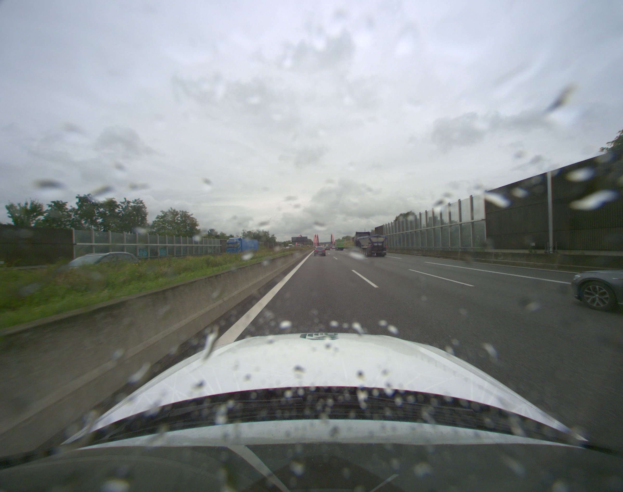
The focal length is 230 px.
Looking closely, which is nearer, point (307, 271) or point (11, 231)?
point (307, 271)

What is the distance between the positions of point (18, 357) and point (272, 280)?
8.84 m

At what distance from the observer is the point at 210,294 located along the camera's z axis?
5017 mm

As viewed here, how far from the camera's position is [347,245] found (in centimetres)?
7844

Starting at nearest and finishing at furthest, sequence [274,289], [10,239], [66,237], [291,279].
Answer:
[274,289], [291,279], [10,239], [66,237]

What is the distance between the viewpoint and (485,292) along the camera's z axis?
23.9 ft

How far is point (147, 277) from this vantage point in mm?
5384

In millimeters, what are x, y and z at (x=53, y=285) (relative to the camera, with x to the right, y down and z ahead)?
(-4137, 637, 3679)

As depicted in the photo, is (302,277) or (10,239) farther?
(10,239)

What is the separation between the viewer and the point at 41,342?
1.98 meters

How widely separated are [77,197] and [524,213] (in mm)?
76934

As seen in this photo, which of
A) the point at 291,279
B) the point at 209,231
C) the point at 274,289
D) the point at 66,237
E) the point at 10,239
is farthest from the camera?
the point at 209,231

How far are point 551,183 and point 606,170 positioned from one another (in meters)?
3.00

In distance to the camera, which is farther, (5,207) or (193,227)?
(193,227)

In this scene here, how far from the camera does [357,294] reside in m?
7.23

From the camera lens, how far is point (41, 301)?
3439mm

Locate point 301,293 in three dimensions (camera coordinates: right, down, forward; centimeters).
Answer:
(-47, 154, 748)

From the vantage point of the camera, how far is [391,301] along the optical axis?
246 inches

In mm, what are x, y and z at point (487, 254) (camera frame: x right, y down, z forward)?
(14463, 841, 19683)

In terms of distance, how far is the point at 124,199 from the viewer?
51219 millimetres

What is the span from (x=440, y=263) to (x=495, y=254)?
456 cm

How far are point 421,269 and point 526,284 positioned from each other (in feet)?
19.0

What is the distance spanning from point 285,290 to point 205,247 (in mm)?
46871
